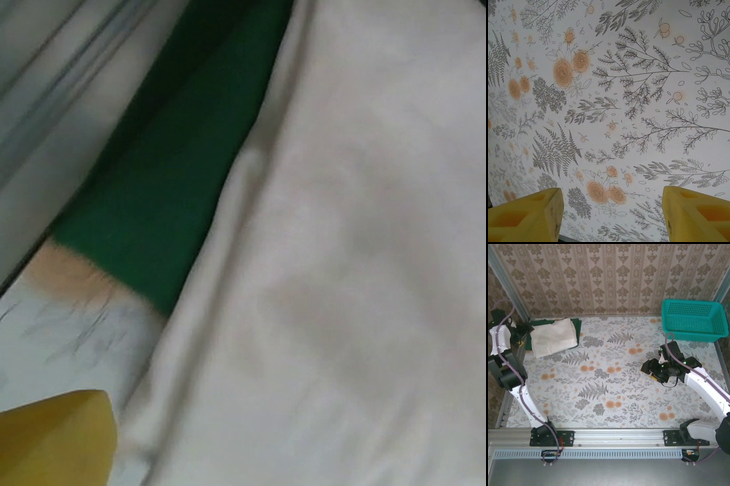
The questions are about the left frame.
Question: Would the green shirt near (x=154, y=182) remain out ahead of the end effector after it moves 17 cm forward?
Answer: No.

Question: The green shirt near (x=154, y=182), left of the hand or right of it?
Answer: left

